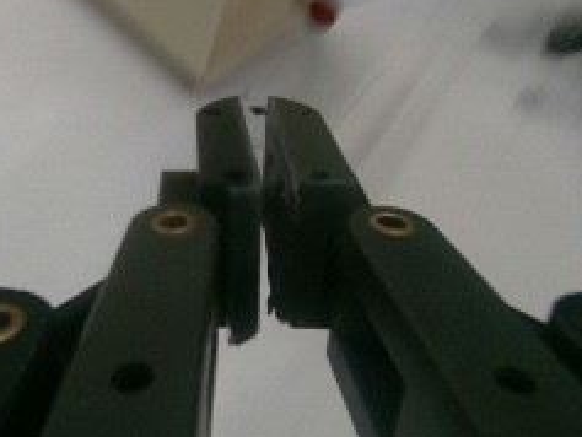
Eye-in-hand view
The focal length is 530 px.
<question>I need to know which is nearer the camera, the spot at [318, 175] or the spot at [362, 155].</question>
<answer>I'd say the spot at [318, 175].</answer>
<question>Say the depth of the spot at [23, 57]. Measure in inches.</question>
<answer>10.9 inches from the camera.</answer>
<question>At what distance from the camera does the spot at [65, 136] appear (inches)?</question>
<answer>Its depth is about 10.2 inches.</answer>
